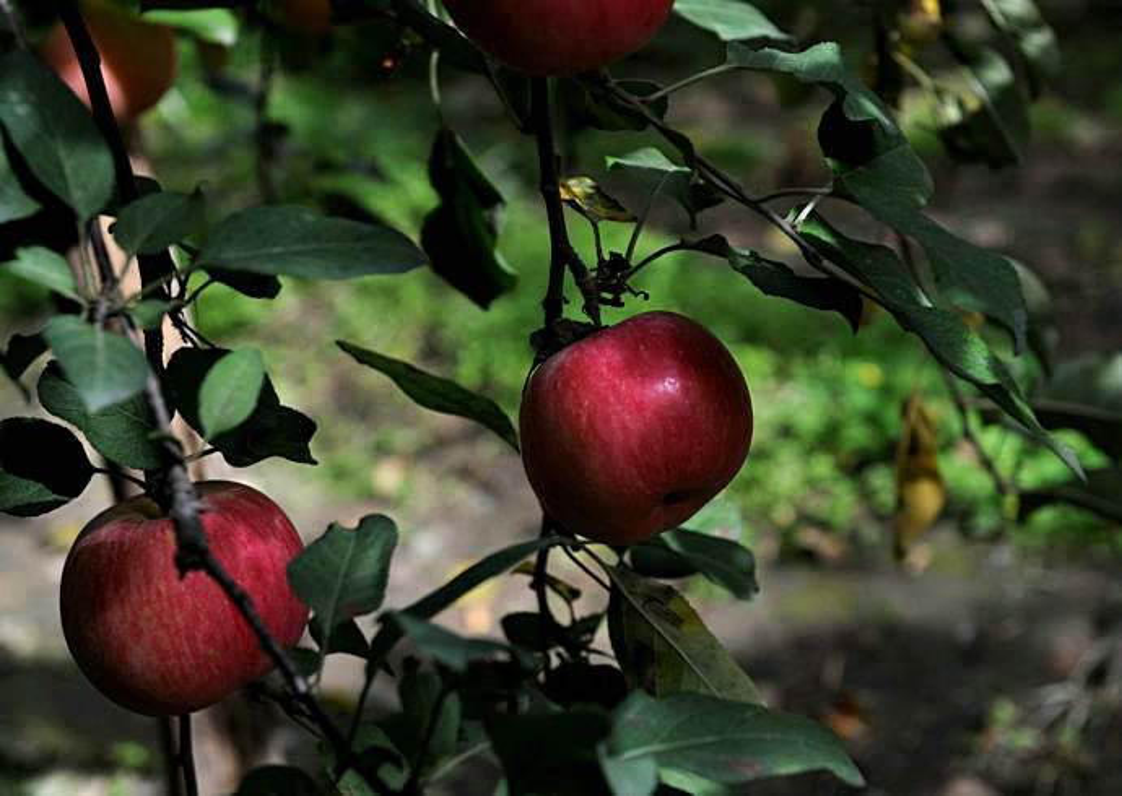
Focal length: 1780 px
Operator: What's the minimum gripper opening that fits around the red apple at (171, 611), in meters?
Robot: 0.073 meters.
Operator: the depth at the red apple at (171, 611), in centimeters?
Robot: 50.5 centimeters.
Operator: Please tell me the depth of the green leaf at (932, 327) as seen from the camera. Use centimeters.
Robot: 48.7 centimeters.
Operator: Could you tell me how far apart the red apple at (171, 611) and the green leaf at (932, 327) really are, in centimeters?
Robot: 22.8 centimeters.
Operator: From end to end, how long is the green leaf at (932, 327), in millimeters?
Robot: 101 millimeters.
